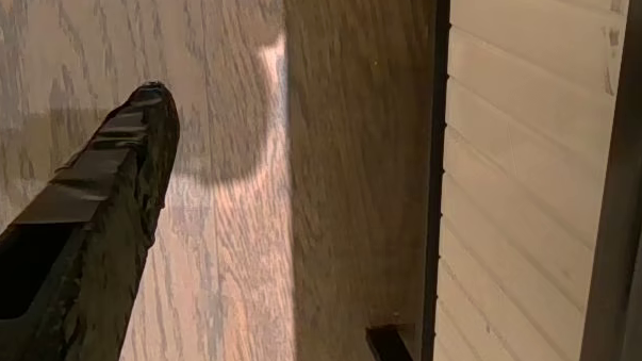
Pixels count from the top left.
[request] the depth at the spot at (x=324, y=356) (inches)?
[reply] 18.1 inches.
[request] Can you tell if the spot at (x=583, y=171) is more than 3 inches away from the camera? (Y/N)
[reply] Y.
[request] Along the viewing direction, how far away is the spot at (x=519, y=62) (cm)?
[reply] 21.9 centimetres.
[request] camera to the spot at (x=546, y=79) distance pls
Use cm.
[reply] 20.2 centimetres.
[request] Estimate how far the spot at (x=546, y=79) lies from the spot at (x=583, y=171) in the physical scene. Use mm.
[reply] 33 millimetres.
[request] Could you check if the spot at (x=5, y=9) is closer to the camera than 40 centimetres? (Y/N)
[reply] Y.
